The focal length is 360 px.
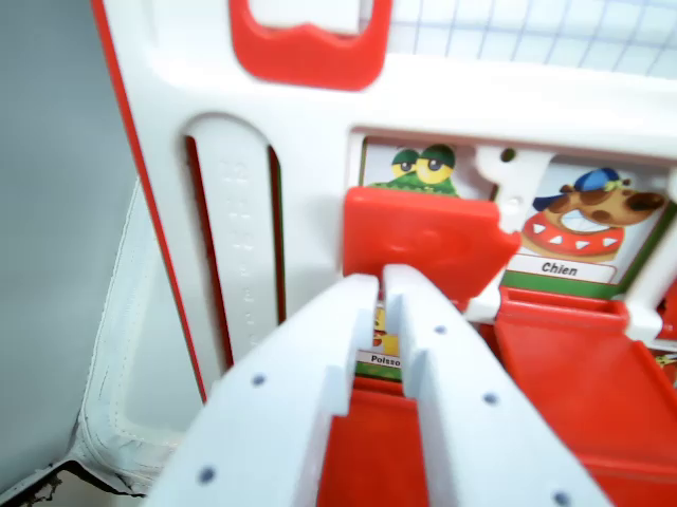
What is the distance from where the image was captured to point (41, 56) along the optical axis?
0.404ft

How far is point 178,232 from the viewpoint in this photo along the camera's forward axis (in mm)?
80

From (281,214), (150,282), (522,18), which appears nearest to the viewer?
(522,18)

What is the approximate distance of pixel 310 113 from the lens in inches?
2.45

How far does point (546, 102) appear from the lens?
57mm

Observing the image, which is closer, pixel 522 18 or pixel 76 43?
pixel 522 18

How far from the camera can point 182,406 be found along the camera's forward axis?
153 mm

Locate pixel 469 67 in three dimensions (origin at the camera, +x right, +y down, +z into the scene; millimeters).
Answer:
(20, -27, 57)

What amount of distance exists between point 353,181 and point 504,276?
0.04 metres

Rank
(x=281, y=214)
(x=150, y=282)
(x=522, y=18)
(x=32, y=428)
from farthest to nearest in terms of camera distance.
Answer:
(x=150, y=282) > (x=32, y=428) > (x=281, y=214) > (x=522, y=18)

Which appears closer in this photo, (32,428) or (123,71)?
(123,71)

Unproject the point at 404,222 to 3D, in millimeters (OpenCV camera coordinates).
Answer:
(12, -3, 68)

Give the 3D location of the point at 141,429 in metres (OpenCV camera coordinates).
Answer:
(-0.082, 0.079, 0.152)

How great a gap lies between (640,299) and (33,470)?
0.21m

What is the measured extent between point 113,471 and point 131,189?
12.4 cm

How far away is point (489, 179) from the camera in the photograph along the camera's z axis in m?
0.07

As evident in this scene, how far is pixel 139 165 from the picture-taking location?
7.2 centimetres

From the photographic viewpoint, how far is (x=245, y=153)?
6.9cm

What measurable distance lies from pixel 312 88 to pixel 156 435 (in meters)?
0.16

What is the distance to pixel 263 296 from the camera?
0.09 metres

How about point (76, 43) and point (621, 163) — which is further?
point (76, 43)

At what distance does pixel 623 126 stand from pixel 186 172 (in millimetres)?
76

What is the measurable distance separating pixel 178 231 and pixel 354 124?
4.6 cm
